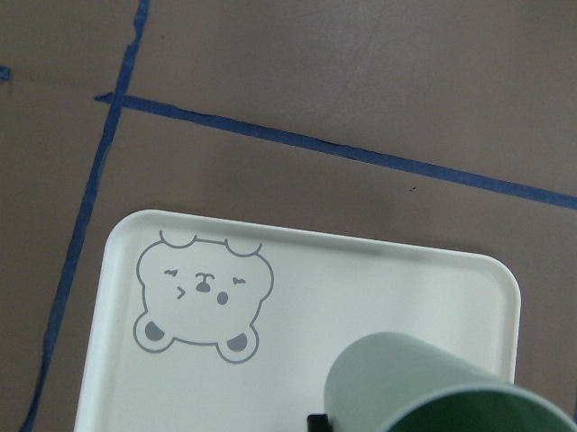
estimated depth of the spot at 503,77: 33.7cm
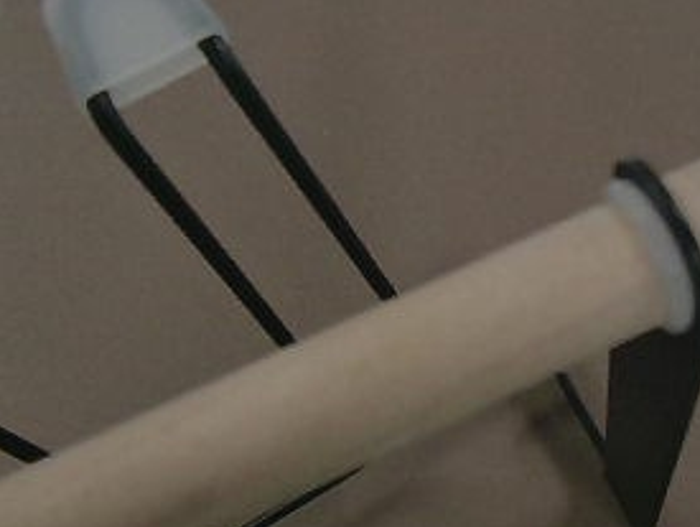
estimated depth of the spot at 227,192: 32.9cm
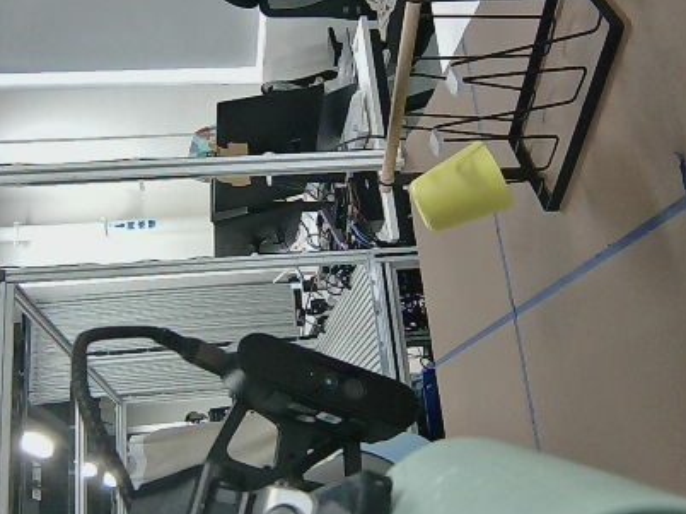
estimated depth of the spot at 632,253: 71.3cm
